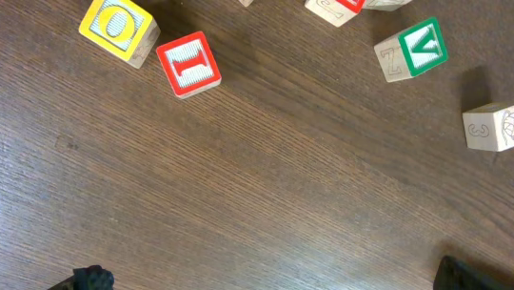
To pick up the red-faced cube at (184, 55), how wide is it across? 2.9 cm
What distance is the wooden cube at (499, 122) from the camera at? 22.3 cm
